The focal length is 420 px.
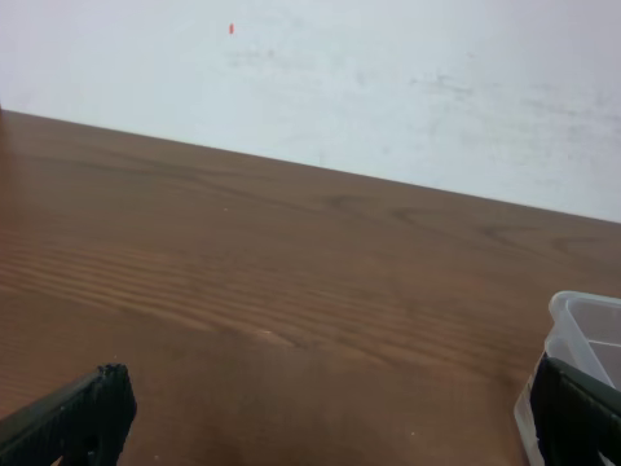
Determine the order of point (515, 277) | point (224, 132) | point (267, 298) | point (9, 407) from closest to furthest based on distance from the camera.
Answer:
point (9, 407), point (267, 298), point (515, 277), point (224, 132)

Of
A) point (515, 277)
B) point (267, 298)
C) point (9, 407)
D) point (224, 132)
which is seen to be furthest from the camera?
point (224, 132)

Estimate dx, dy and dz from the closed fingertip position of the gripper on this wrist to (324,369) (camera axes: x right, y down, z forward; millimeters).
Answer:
(8, 67, 214)

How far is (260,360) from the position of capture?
309 mm

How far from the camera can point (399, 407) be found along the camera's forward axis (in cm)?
29.0

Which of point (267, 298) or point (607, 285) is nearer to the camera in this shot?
point (267, 298)

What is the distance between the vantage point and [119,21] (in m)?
0.543

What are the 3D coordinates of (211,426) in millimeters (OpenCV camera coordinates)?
(-61, 120, 261)

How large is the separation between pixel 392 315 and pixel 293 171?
29.4 centimetres

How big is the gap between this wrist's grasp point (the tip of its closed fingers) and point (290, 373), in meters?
0.218

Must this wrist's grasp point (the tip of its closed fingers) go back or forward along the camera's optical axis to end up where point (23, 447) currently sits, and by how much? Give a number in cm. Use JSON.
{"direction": "back", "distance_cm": 3.1}

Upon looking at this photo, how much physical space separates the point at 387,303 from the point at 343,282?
0.150 feet

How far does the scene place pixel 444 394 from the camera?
0.995ft

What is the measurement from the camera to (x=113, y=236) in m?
0.415

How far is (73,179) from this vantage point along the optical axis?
498mm

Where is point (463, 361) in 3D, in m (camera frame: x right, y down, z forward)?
(0.123, 0.104, 0.333)

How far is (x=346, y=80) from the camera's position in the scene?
538mm

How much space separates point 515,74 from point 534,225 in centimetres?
19.8

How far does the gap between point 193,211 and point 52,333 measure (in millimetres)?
199

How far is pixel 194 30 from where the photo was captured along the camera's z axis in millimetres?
535

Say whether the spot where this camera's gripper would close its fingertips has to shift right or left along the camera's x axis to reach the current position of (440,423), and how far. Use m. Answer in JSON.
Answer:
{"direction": "right", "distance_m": 0.087}

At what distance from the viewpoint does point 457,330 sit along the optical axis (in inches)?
14.29

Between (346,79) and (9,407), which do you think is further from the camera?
(346,79)

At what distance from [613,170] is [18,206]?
71.5cm

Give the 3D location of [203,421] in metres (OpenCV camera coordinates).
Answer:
(-0.067, 0.118, 0.264)

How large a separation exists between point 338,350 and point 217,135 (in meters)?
0.391
